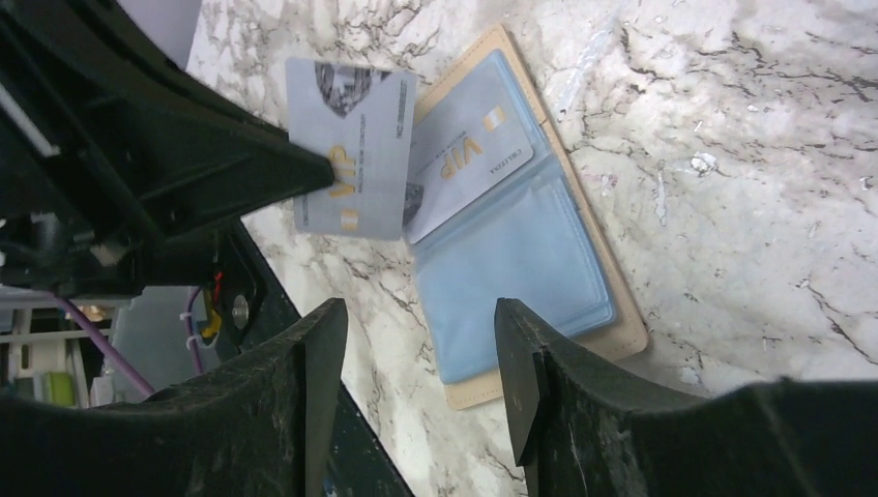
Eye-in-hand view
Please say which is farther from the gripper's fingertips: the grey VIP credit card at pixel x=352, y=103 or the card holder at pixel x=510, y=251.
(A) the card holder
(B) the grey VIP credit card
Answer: B
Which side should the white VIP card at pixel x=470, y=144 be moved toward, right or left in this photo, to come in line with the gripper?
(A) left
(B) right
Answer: A
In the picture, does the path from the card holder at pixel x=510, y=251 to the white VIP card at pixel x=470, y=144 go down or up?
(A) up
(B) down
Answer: A
